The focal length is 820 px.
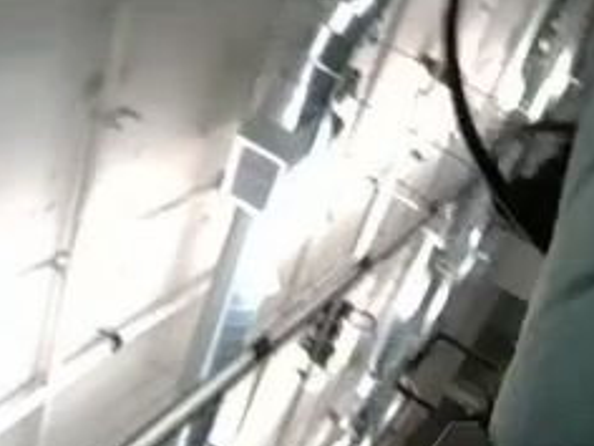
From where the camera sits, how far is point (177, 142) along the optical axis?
12.897 feet

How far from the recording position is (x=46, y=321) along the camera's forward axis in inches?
146.78

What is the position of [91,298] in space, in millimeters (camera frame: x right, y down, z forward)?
(-921, 356, 3909)

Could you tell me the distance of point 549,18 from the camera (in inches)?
185.19

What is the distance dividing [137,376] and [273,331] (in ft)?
2.545

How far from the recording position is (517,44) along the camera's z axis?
4.733 m

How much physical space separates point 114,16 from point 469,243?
2811mm

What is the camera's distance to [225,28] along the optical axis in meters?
3.825

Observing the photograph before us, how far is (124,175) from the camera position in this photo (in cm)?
372.5

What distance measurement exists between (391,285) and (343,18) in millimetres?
1799

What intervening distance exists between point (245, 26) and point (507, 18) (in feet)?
5.582

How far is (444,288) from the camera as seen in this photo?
522.3cm

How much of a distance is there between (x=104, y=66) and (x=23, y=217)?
0.656 metres

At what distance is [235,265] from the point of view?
4225 mm

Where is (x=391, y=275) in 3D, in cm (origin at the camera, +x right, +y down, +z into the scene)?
(61.5, 34.0, 521.5)

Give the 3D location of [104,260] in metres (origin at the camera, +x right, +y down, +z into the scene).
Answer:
(-0.852, 0.182, 3.875)

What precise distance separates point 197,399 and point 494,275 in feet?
7.638

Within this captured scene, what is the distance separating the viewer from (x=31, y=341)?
3.690 metres
